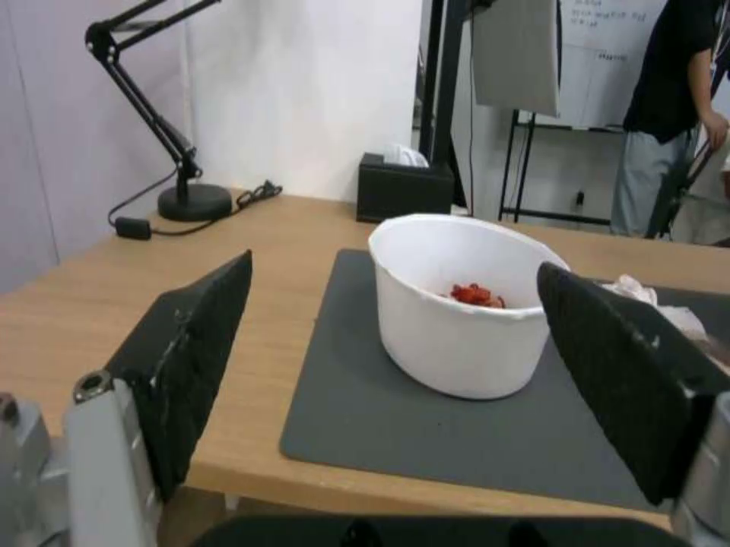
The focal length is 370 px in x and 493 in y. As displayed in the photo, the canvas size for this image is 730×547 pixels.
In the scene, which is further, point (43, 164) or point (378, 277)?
point (43, 164)

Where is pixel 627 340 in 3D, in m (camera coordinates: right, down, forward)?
(0.061, 0.012, 0.085)

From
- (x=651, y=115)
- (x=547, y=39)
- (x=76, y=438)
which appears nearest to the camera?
(x=76, y=438)

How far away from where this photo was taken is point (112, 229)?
0.958 metres

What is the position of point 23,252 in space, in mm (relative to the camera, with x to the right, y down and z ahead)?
(-946, -44, 1007)

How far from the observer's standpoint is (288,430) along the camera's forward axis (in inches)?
13.35

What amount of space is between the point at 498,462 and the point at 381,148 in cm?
65.0

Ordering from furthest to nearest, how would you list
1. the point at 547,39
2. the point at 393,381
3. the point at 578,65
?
the point at 578,65 > the point at 547,39 > the point at 393,381

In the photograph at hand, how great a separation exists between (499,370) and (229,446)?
259 mm

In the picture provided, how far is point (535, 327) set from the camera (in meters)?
0.349

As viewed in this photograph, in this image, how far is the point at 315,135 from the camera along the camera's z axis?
87.2 cm

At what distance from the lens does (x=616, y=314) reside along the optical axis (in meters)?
0.089

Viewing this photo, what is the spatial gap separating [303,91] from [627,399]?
33.76 inches

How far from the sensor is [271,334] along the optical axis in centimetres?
45.4

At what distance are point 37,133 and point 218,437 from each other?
96.5 cm

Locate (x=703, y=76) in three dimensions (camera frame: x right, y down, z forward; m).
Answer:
(1.682, -0.736, 1.822)

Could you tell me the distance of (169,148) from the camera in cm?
73.2

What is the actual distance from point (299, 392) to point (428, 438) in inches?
5.26

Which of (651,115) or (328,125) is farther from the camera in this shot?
(651,115)

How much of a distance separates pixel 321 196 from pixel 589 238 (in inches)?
24.78

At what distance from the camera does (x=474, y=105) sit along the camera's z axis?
2801 millimetres

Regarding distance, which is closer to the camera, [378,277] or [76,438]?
[76,438]

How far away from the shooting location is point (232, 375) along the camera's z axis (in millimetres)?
390
